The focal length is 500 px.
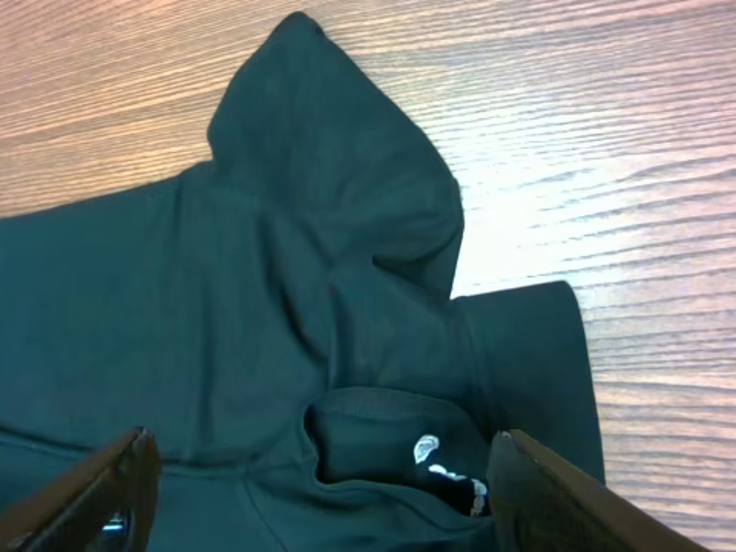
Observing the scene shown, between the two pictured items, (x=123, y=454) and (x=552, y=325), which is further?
(x=552, y=325)

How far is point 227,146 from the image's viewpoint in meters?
0.35

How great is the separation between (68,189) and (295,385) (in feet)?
0.83

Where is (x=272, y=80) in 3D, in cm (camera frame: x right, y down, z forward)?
(-6.6, -13.3, 33.3)

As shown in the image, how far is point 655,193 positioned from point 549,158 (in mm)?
60

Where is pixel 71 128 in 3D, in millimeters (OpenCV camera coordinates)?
(-247, -124, 391)

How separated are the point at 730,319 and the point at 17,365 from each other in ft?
1.60

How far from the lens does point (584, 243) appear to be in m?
0.30

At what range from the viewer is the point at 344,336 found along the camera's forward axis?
1.045ft

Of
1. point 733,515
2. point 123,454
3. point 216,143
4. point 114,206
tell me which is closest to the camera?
point 123,454

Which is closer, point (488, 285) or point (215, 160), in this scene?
point (488, 285)

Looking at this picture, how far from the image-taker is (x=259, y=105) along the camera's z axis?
336 millimetres

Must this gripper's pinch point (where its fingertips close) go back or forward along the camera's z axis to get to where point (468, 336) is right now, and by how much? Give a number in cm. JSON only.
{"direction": "forward", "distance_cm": 20.9}

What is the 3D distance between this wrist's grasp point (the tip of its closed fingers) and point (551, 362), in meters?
0.23

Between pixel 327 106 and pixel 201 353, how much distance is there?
19.1 cm

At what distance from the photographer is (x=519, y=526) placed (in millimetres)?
85

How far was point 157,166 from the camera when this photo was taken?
36.8 centimetres

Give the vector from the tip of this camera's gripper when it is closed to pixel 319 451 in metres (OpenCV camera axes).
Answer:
(-0.022, 0.076, 0.216)

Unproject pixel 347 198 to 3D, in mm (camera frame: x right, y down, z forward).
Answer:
(-14, -51, 330)

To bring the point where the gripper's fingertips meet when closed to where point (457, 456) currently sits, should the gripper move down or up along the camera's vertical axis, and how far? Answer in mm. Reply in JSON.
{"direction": "down", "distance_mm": 68}

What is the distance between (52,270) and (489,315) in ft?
1.11

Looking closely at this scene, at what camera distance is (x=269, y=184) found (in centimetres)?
34.4

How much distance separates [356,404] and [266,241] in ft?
0.41

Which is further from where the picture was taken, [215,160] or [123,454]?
[215,160]

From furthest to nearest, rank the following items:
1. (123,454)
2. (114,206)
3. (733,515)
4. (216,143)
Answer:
(114,206) > (216,143) > (733,515) > (123,454)

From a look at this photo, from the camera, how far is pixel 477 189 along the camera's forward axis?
315 millimetres

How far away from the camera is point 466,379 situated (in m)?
0.30
